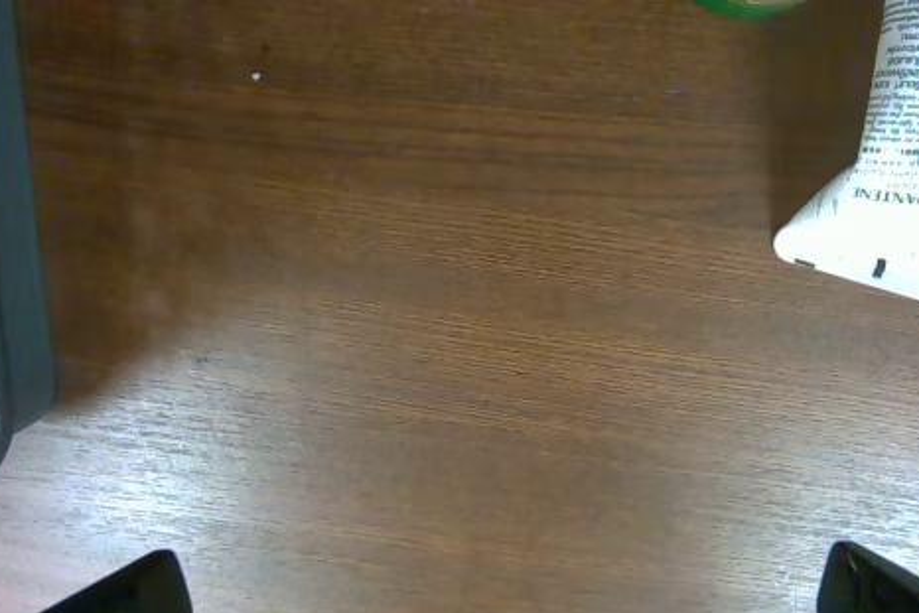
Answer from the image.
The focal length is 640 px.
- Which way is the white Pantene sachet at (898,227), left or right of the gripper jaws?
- Right
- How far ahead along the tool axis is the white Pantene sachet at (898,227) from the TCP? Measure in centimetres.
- 13.1 cm
